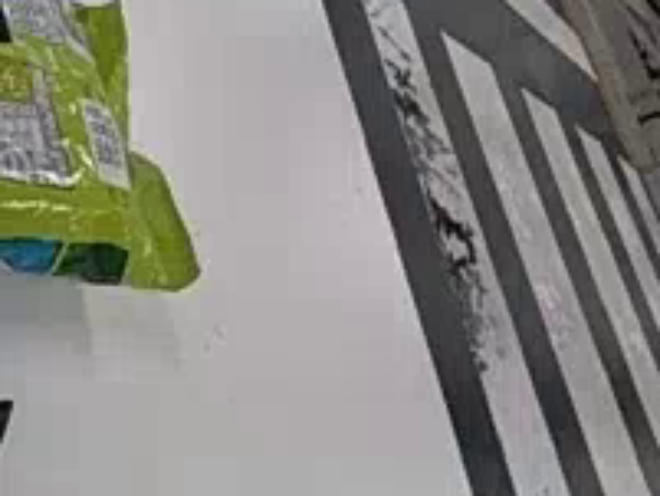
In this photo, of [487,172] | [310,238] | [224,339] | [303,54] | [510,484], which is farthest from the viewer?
[487,172]

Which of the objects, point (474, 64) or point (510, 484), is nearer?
point (510, 484)

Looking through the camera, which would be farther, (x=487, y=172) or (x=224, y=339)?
(x=487, y=172)

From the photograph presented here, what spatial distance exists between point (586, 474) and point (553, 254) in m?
1.071

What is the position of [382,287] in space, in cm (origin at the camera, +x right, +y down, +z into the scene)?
(3.6, 2.8, 51.6)

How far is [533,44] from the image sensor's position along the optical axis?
4.902 meters

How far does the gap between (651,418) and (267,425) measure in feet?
12.213

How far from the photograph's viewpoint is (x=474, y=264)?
2.667 meters

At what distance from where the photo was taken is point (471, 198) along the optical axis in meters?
2.881

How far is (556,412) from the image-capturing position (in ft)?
8.997

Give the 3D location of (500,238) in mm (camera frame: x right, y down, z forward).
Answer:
(681, -43, 2971)

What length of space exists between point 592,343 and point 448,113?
49.61 inches

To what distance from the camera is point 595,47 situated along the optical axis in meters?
6.510

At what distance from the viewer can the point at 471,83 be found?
11.438ft

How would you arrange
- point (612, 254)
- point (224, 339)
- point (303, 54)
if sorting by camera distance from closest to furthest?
point (224, 339) < point (303, 54) < point (612, 254)

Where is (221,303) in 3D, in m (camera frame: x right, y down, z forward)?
(-0.058, 0.029, 0.377)

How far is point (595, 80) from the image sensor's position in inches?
247.28

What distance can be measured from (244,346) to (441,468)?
0.602 ft

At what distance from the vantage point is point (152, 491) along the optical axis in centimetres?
30.3

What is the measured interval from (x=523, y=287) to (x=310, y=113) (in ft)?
8.424

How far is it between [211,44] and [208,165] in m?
0.103

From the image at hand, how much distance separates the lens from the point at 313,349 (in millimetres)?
425

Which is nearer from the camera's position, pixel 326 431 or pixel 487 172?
pixel 326 431
